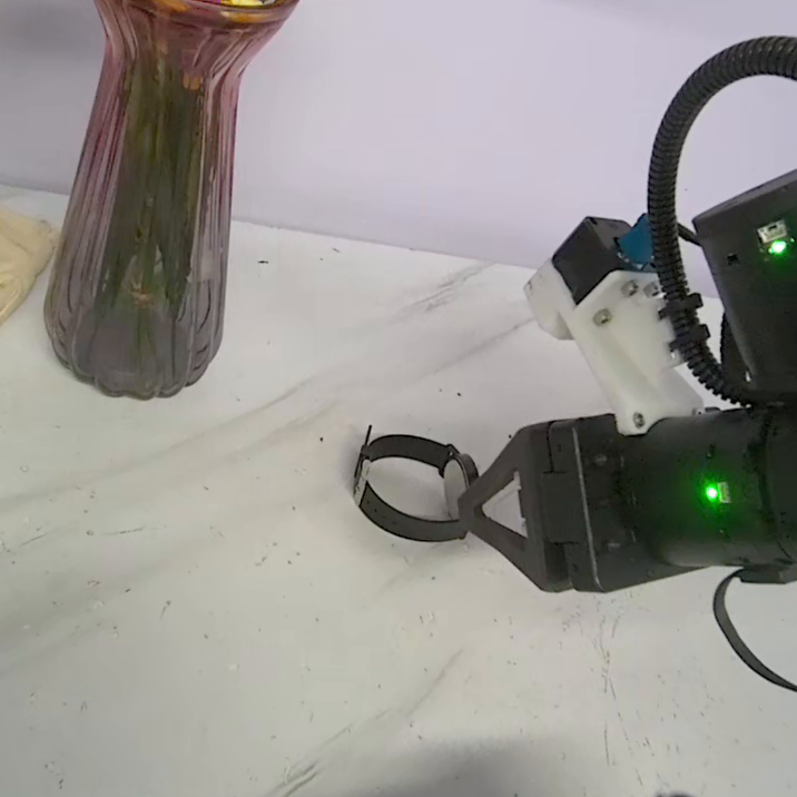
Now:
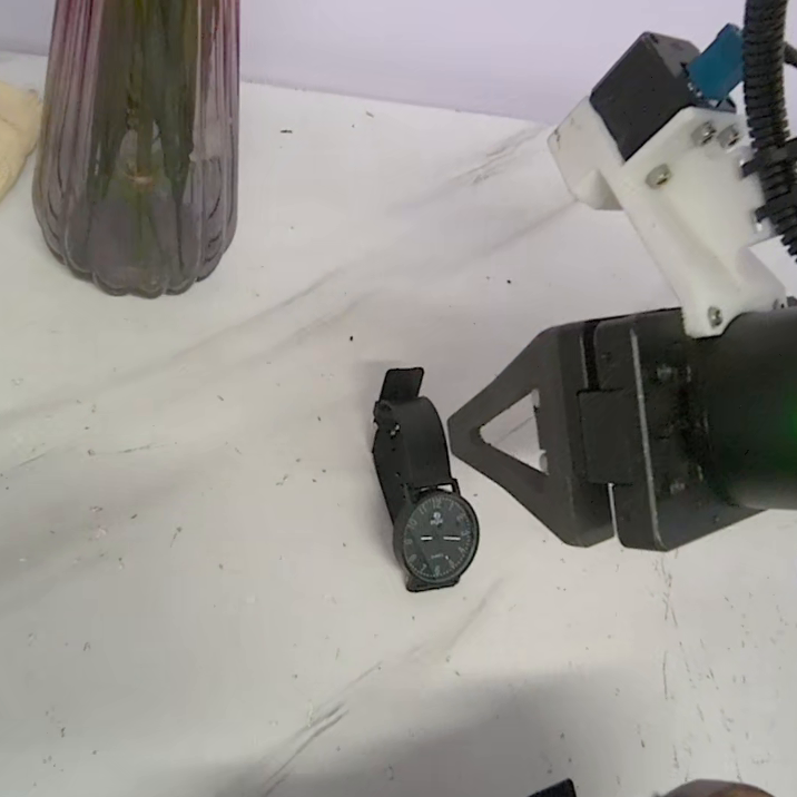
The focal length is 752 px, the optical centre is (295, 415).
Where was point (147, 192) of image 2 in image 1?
[147, 308]
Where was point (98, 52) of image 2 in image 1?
[115, 193]
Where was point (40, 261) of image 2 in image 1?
[47, 365]
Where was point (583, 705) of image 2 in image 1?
[534, 767]
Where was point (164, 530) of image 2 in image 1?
[154, 603]
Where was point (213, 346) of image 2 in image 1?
[199, 443]
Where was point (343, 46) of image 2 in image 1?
[313, 192]
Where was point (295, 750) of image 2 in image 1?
out of view
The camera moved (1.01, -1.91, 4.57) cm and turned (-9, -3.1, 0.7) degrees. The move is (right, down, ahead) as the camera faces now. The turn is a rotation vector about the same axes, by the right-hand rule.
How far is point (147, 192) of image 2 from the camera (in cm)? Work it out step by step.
Same point in image 1: (147, 308)
Lens distortion: small, but non-square pixels can throw off triangulation
Estimated depth ≈ 34.4 cm
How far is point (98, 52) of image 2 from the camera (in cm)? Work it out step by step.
Same point in image 1: (115, 193)
Lens distortion: small, but non-square pixels can throw off triangulation
Estimated depth ≈ 30.2 cm
